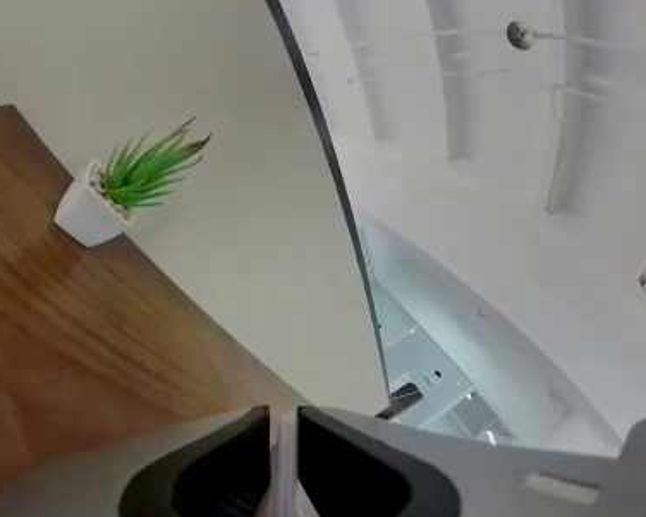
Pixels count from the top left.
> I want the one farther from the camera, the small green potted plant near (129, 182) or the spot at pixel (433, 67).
the spot at pixel (433, 67)
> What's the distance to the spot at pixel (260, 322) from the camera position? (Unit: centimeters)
40.6 centimetres
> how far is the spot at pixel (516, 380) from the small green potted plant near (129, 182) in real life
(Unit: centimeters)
470.1 centimetres
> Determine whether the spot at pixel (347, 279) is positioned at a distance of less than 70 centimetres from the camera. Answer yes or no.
yes
